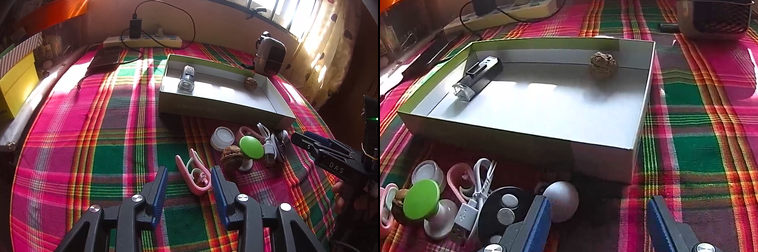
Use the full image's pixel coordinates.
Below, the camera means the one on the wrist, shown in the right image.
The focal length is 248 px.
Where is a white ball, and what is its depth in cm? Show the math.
Pixel: (562, 198)
Edges: (556, 181), (569, 219)
Size in the image = √((569 - 556)² + (219 - 181)²) = 40 px
Actual size ≈ 2.4 cm
Depth = focal length × actual size / size in the image = 248 × 2.4 / 40 = 14.9 cm
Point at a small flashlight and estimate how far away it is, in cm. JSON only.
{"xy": [476, 77], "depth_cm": 25.2}
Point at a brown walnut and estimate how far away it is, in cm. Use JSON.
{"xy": [603, 64], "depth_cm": 23.6}
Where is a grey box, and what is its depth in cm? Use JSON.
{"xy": [534, 120], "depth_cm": 21.9}
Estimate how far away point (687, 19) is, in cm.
29.2
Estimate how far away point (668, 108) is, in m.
0.22
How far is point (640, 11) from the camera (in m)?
0.42
